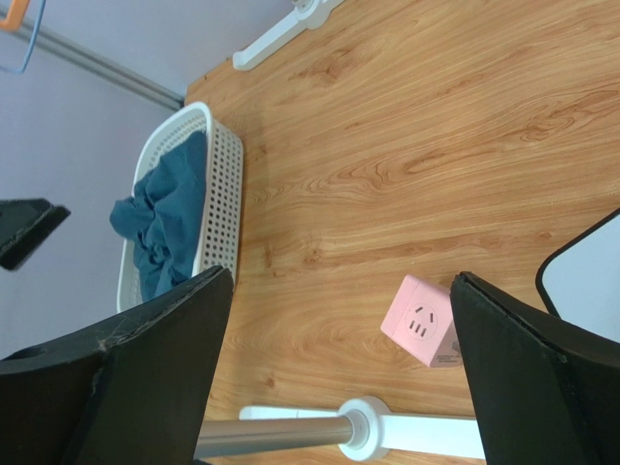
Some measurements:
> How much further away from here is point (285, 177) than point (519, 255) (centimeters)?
25.9 centimetres.
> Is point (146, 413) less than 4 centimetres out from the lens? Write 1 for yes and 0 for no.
0
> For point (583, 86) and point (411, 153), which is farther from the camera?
Point (411, 153).
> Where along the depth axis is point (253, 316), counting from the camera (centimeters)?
59.4 centimetres.
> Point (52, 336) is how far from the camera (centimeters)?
75.2 centimetres.
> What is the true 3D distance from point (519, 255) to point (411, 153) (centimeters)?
17.0 centimetres.
